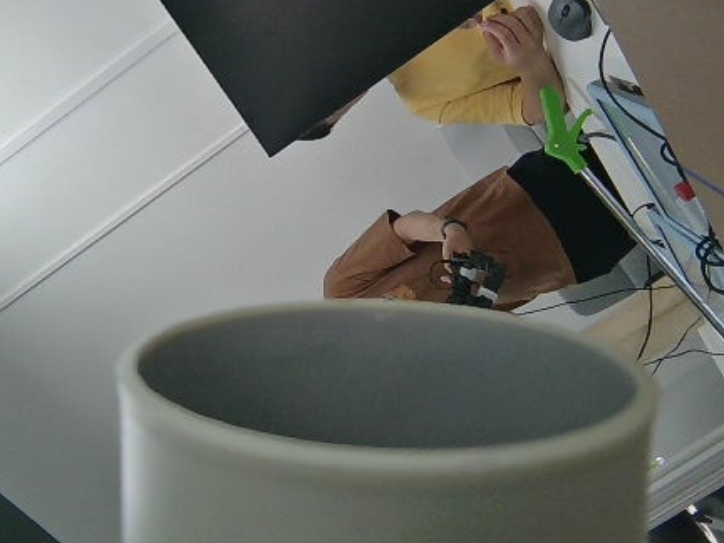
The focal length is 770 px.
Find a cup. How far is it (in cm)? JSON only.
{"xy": [319, 448], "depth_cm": 8.8}
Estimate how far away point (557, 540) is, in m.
0.093
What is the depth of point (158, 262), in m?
2.883
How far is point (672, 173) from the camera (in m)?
1.124
